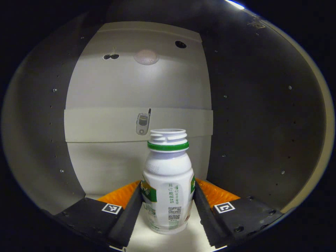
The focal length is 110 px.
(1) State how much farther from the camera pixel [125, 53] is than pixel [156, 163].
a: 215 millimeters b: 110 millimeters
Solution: b
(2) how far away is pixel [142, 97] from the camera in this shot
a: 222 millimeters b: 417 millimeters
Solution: a
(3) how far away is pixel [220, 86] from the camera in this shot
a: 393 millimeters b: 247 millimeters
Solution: b
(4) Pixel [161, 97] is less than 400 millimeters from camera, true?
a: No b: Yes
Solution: b
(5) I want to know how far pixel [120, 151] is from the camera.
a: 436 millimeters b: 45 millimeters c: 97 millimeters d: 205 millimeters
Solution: d
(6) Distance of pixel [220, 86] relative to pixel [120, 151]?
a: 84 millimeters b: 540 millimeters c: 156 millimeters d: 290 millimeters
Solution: d
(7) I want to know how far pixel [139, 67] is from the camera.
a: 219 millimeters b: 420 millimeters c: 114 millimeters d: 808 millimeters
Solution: a
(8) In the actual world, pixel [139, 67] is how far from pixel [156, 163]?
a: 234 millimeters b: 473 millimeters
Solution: a
